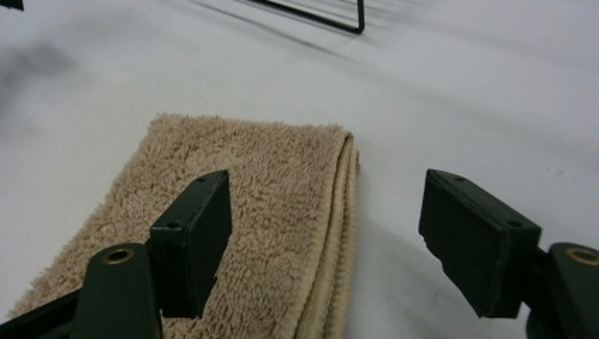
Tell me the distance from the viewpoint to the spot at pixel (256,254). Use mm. 105 millimeters
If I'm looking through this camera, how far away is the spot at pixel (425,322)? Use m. 0.115 meters
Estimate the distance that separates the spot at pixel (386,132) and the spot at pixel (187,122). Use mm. 115 millimeters
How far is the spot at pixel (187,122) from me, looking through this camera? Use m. 0.182 meters
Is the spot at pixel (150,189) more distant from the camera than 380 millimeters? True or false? false
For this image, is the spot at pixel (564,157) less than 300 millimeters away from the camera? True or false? true
